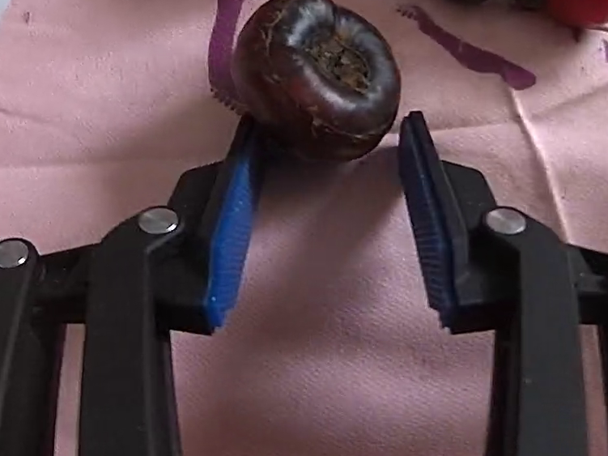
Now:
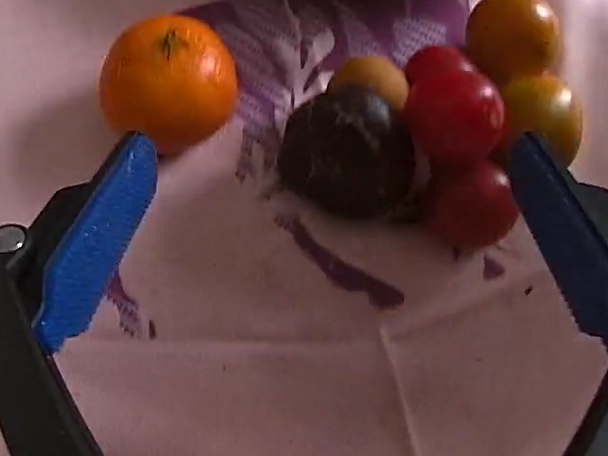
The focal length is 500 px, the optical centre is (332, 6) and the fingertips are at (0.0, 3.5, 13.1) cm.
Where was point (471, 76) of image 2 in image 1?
out of view
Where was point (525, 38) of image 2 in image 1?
out of view
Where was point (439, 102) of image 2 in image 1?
out of view
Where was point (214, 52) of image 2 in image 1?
out of view
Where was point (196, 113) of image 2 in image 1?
out of view
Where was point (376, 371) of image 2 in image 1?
[521, 153]
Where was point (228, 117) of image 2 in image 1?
out of view
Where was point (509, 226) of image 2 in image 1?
out of view
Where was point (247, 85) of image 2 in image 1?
out of view
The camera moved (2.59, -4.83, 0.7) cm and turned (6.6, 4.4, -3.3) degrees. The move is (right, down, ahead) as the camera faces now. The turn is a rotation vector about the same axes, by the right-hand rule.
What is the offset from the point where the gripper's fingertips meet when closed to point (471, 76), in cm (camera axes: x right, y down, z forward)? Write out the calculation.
Match in image 1: out of view, so can't triangulate
Depth by eye ~ 13.7 cm
Right of the camera = (x - centre x) * depth / focal length = (471 - 332) * 13.7 / 500 = 3.8 cm
Down from the camera = (y - centre y) * depth / focal length = (76 - 6) * 13.7 / 500 = 1.9 cm
Offset = (right, down, depth) - fingertips = (3.8, 1.9, 13.7) - (0.0, 3.5, 13.1) = (3.8, -1.6, 0.6) cm
Between the fingers? maybe
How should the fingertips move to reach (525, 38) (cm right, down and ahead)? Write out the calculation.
Match in image 1: out of view, so can't triangulate
Depth by eye ~ 17.2 cm
Right of the camera ~ 7.0 cm
Down from the camera ~ 1.2 cm
Offset = (right, down, depth) - fingertips = (7.0, 1.2, 17.2) - (0.0, 3.5, 13.1) = (7.0, -2.3, 4.1) cm
Between the fingers? no
